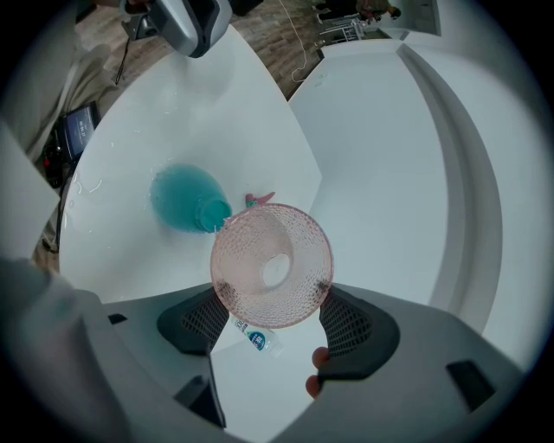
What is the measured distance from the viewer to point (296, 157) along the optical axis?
14.78 inches

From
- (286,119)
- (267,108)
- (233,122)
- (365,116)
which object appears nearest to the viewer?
(233,122)

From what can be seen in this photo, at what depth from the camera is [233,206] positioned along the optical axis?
259mm

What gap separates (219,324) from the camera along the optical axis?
0.071 meters

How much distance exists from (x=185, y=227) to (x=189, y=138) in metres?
0.156

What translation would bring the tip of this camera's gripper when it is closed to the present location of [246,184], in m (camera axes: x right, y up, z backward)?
(-0.055, 0.125, -0.163)

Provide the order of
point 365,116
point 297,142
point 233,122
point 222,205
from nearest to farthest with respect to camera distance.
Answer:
point 222,205 < point 233,122 < point 297,142 < point 365,116

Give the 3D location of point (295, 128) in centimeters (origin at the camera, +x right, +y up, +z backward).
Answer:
(5.8, 26.0, -33.2)

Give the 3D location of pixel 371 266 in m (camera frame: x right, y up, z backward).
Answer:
(0.345, -0.171, -0.392)

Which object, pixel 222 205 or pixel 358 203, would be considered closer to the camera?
pixel 222 205

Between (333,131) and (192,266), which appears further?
(333,131)

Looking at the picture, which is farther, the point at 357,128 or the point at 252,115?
the point at 357,128

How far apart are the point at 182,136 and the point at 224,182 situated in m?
0.106

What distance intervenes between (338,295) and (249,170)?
10.43 inches

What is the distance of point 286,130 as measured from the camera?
308mm

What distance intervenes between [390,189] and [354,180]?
0.164m

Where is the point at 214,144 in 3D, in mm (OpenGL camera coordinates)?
(-104, 125, -193)

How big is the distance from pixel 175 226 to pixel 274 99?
337 millimetres

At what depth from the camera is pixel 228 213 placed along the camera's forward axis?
9.0cm

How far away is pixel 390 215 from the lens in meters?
0.409

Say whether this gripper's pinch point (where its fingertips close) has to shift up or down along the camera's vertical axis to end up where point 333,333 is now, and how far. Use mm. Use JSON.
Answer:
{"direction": "down", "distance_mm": 21}

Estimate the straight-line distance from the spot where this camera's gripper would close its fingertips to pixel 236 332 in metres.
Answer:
0.495

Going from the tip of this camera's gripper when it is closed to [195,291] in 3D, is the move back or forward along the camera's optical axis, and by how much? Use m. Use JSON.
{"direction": "back", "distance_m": 0.044}

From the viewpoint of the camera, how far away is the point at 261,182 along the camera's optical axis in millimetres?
301

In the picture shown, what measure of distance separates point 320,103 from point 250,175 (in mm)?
1167

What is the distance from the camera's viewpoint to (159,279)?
0.562ft

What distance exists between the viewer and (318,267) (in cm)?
8.4
